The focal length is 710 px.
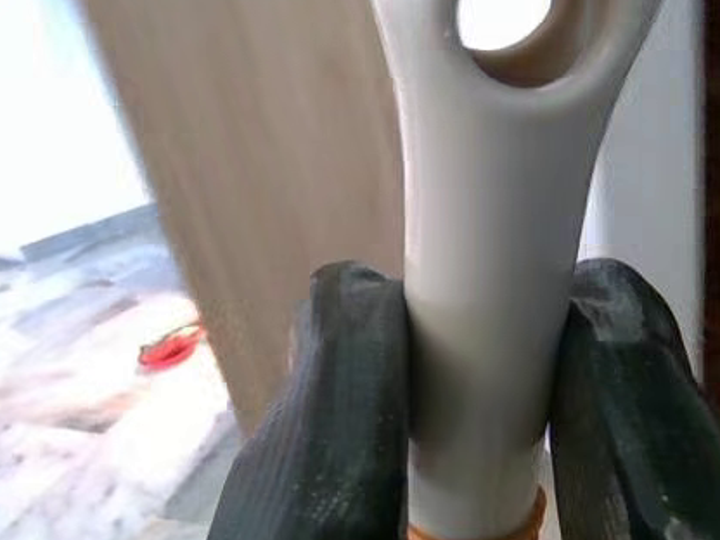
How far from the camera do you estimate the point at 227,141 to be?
3.073 feet

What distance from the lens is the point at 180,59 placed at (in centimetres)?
89.4

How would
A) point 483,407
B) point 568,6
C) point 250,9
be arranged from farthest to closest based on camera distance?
point 250,9 > point 483,407 > point 568,6

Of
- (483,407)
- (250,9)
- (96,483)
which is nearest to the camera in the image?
(483,407)

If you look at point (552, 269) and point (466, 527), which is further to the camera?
point (466, 527)

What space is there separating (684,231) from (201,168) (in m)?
0.600

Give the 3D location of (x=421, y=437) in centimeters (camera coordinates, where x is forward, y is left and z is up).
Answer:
(9.3, -0.8, -2.2)

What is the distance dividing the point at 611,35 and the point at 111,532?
4.242ft

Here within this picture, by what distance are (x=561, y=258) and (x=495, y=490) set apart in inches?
1.44

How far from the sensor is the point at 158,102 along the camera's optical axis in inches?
35.51

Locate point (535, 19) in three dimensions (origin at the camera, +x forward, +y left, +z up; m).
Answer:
(0.072, -0.018, 0.026)

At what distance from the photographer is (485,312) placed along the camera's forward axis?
3.00 inches

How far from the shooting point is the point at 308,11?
0.915m

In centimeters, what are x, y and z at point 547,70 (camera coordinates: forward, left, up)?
(6.7, -1.8, 2.0)

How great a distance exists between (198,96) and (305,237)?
0.239 m

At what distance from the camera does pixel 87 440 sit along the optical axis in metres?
1.466

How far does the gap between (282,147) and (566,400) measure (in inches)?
35.82

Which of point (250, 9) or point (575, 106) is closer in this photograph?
point (575, 106)

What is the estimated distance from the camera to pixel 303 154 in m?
0.972

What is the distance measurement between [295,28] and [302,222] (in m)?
0.259

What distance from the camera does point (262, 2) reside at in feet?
2.947

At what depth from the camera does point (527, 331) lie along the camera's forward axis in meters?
0.078

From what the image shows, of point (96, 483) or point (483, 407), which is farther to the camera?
point (96, 483)
